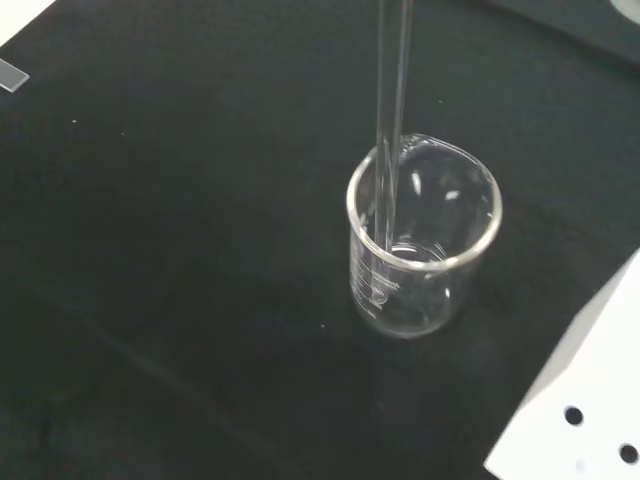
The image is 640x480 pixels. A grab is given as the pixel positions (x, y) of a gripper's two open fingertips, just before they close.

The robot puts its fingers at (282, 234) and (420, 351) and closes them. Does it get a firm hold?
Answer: No

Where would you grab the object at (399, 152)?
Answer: [[327, 208], [509, 251]]

